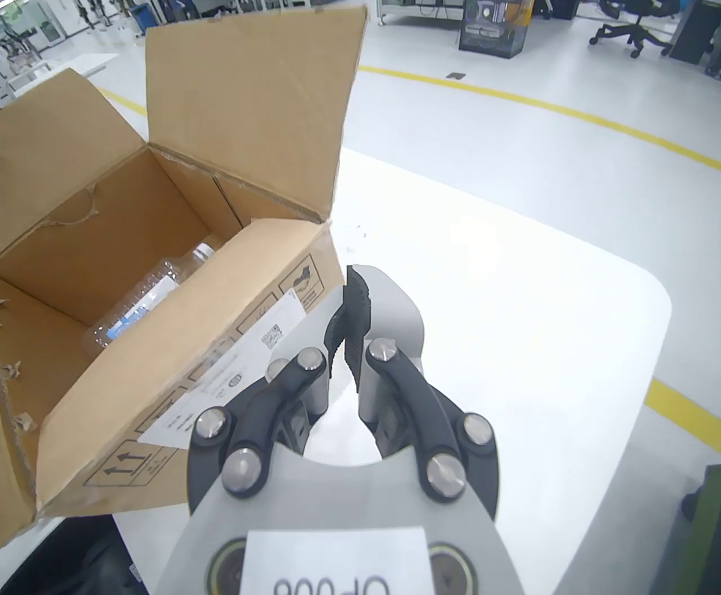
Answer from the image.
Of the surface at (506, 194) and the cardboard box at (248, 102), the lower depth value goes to the cardboard box at (248, 102).
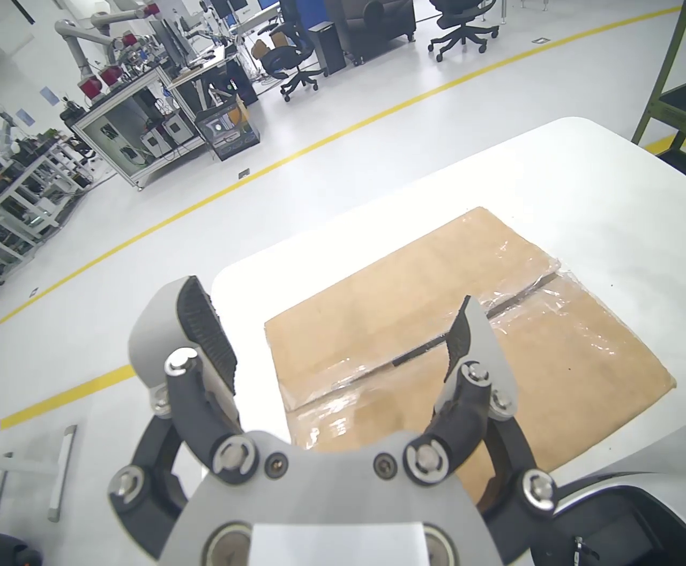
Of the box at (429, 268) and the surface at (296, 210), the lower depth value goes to the box at (429, 268).
